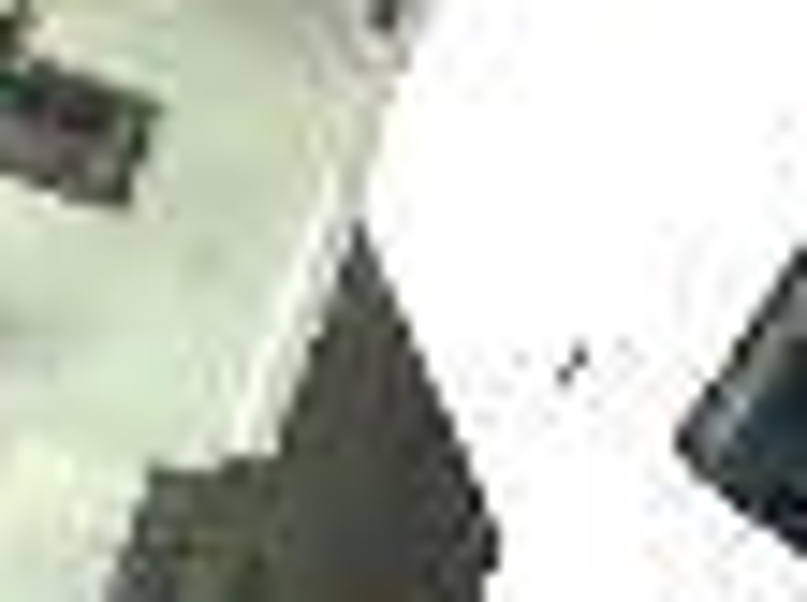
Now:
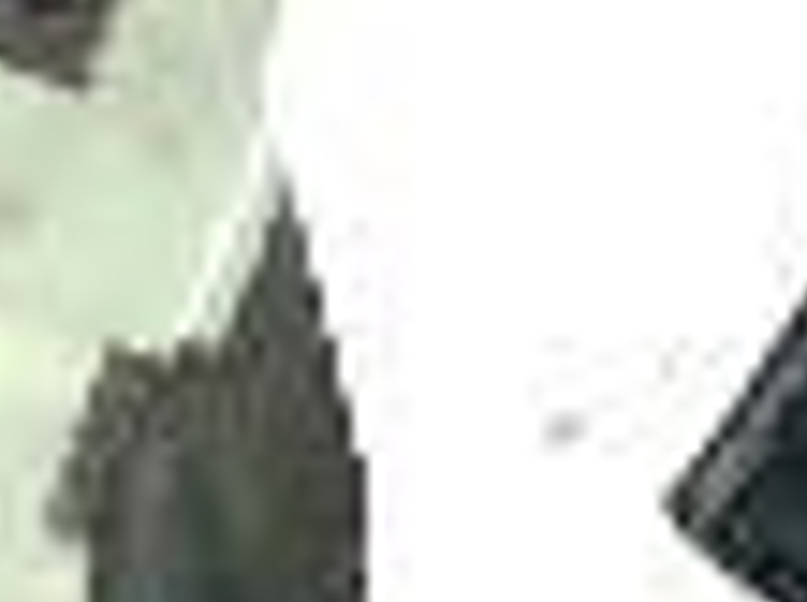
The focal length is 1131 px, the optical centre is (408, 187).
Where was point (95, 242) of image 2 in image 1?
[138, 363]
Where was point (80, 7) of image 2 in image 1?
[122, 132]
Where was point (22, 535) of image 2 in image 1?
out of view
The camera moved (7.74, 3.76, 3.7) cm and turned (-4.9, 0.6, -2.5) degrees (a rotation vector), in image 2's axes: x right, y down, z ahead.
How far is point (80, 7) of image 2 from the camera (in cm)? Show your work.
In image 1: (122, 132)
Lens distortion: too large to triangulate
Depth ≈ 300.9 cm
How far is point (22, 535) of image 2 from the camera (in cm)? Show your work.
In image 1: out of view, so can't triangulate
Depth ≈ 395.9 cm
